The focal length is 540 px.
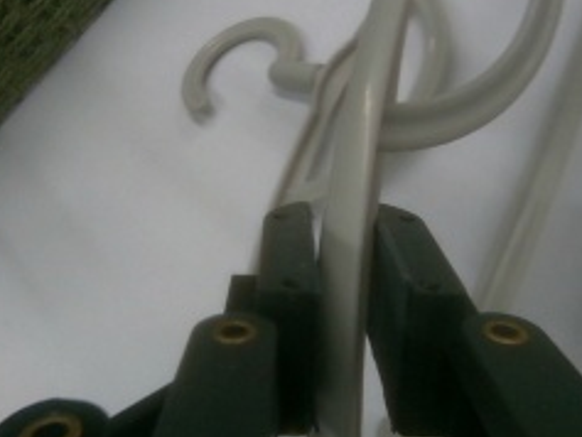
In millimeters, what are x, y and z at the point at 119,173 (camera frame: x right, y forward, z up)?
(-87, 269, 23)

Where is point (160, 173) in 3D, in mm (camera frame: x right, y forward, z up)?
(-63, 258, 22)

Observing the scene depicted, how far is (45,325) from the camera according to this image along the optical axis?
247mm

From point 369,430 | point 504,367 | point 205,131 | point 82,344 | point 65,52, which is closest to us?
point 504,367

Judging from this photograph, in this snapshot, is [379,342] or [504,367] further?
[379,342]

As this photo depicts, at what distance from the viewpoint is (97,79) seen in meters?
0.308

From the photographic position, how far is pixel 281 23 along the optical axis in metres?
0.263

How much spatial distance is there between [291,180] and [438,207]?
0.063 meters

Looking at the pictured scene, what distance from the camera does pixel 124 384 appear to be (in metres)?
0.217

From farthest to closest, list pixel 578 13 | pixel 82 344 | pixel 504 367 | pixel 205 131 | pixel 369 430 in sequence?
pixel 205 131, pixel 82 344, pixel 578 13, pixel 369 430, pixel 504 367

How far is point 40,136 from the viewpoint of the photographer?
308mm

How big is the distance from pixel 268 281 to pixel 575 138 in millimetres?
150

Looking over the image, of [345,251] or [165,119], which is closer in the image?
[345,251]

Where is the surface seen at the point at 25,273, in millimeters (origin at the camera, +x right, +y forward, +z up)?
(-133, 266, -28)

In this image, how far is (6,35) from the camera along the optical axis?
305mm

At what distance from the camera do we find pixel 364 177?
0.105 metres

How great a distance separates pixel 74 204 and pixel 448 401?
0.789ft

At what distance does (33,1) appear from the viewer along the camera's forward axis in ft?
1.007

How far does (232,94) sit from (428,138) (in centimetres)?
15.5

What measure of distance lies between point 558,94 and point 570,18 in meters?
0.035

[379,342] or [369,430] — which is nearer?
[379,342]

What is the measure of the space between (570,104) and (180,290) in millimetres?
166

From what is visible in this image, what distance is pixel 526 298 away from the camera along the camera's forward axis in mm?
170
